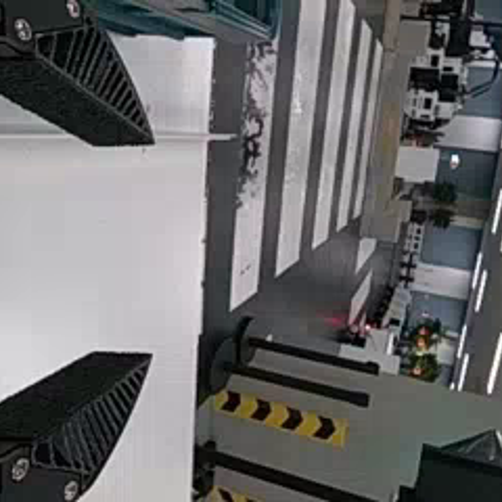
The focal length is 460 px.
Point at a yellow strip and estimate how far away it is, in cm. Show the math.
Pixel: (325, 429)
Edges: (213, 400), (347, 434)
Span in the image = √((347 − 213)² + (434 − 400)²) = 138 px
Physical span ≈ 79.5 cm
Depth = focal length × physical span / span in the image = 460 × 79.5 / 138 = 265.0 cm
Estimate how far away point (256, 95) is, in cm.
250.4
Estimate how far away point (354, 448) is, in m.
2.43
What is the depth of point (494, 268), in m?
10.87
